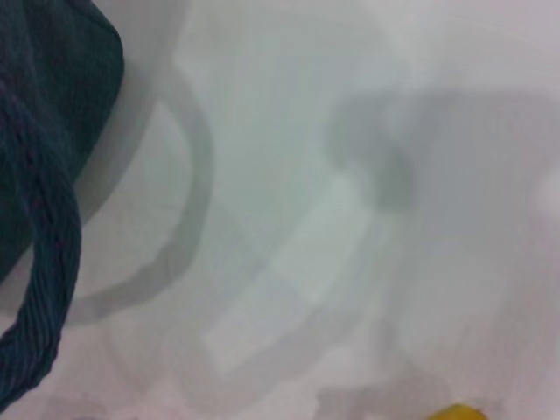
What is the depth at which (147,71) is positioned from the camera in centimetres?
25.2

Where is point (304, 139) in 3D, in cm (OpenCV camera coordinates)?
(0.9, -3.3, 23.9)

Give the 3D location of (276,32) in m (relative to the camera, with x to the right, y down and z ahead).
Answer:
(-0.004, -0.085, 0.252)

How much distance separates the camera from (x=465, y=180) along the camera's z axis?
0.230m

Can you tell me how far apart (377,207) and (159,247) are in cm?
9.6

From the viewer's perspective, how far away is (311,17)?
253mm

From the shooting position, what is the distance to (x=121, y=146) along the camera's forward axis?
0.244m

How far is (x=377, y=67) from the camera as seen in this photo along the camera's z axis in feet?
0.803

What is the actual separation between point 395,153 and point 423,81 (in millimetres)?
37

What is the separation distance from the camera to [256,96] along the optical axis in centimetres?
24.5

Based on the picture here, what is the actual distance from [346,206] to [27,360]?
0.140 m

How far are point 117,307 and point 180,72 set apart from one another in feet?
0.365

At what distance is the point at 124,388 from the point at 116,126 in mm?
116

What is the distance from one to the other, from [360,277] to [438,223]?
41 mm

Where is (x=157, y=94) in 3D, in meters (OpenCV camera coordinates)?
(-0.060, -0.054, 0.249)

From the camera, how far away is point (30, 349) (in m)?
0.128

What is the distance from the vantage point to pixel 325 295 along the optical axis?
22.2cm

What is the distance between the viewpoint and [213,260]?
0.228 meters
